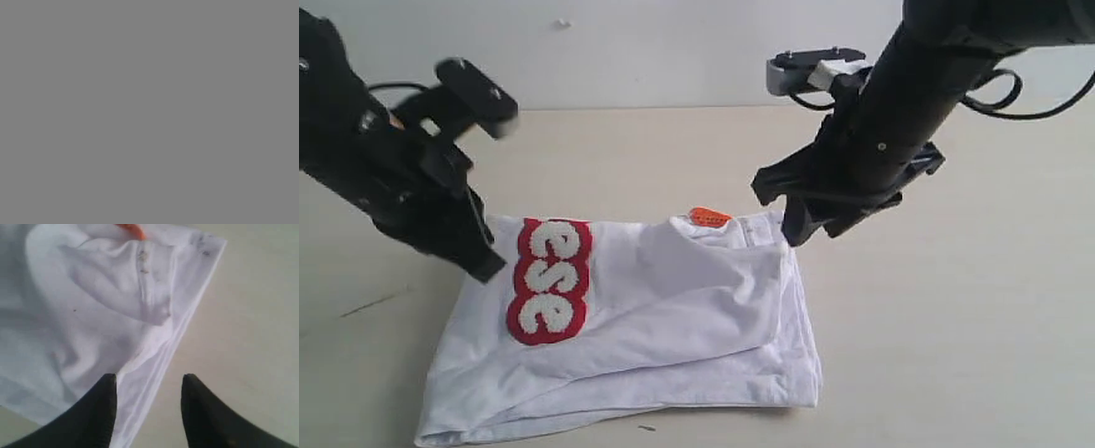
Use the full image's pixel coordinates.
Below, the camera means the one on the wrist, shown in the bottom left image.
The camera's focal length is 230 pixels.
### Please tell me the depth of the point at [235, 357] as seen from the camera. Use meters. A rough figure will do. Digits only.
0.19

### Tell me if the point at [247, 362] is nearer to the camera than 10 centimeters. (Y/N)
N.

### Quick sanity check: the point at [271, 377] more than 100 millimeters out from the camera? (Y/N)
Y.

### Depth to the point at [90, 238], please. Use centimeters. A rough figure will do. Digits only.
21

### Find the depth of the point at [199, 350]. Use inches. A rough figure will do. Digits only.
8

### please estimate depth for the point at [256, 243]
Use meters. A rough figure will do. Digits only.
0.19

